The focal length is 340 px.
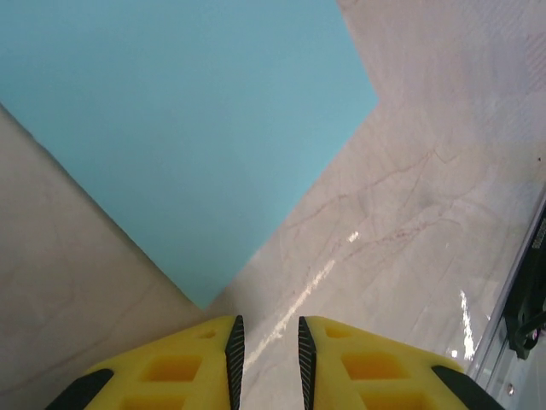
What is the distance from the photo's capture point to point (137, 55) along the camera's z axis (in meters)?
0.072

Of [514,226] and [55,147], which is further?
[514,226]

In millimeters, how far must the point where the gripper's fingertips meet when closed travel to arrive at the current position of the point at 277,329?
15

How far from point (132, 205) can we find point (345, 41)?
0.092m

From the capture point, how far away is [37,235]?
0.208 ft

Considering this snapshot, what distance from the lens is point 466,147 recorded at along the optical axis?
194 millimetres

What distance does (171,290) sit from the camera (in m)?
0.082

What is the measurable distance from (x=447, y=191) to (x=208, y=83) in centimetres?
15.2

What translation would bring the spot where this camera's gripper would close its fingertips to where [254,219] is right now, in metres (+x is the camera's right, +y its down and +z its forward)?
(-0.005, -0.031, 0.004)

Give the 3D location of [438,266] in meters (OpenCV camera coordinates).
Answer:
(0.094, 0.033, 0.183)

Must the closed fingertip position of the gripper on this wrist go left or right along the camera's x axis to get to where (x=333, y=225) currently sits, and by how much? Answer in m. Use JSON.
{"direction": "right", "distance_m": 0.023}

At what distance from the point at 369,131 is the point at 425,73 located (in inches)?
2.11

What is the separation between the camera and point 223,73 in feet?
0.284

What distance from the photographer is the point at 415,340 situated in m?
0.172

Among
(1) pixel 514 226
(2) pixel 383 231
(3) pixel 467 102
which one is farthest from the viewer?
(1) pixel 514 226

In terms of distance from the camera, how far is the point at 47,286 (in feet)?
0.214

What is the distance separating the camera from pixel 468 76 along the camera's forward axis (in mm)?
188

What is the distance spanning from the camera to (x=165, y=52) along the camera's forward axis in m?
0.076

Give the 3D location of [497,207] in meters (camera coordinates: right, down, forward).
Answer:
(0.167, 0.001, 0.241)

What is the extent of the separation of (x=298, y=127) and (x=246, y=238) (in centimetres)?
3.8

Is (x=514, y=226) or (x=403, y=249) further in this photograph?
(x=514, y=226)

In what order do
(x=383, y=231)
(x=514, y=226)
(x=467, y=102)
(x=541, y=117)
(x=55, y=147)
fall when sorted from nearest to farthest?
(x=55, y=147) < (x=383, y=231) < (x=467, y=102) < (x=514, y=226) < (x=541, y=117)

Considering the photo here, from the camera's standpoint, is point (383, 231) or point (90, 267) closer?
point (90, 267)

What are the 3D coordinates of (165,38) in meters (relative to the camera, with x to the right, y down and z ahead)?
(-0.024, -0.038, 0.076)

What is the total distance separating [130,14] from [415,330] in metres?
0.180

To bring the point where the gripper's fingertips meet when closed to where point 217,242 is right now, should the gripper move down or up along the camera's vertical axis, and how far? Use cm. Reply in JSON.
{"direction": "up", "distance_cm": 2.6}
